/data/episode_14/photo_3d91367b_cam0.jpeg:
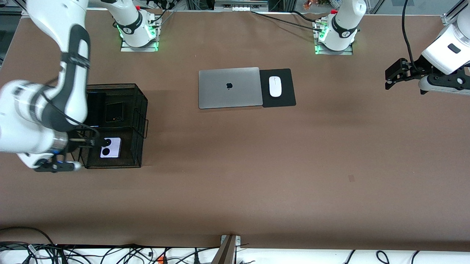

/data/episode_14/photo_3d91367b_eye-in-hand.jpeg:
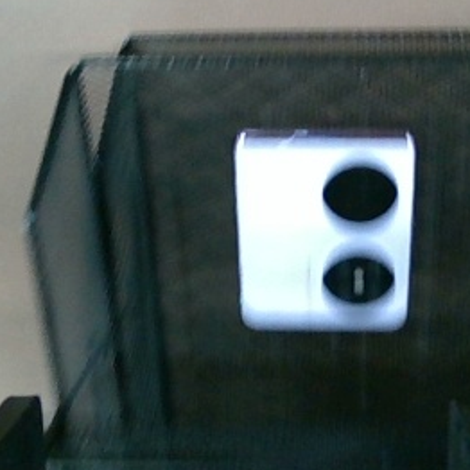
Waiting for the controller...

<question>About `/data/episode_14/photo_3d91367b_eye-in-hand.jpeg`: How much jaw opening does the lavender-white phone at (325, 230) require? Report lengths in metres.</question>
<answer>0.095</answer>
